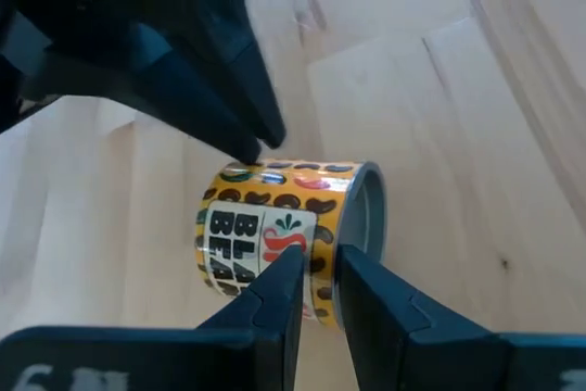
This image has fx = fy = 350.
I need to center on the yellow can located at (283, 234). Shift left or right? Easy: left.
